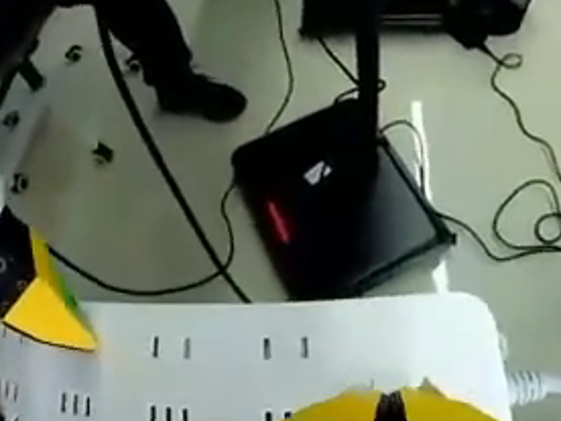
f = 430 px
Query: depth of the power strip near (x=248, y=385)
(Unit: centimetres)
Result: 13.1
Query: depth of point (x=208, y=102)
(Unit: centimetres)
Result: 113.4
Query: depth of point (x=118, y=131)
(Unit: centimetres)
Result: 123.7
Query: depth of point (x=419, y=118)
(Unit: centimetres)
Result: 105.1
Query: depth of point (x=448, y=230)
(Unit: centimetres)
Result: 85.1
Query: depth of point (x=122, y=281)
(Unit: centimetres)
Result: 103.0
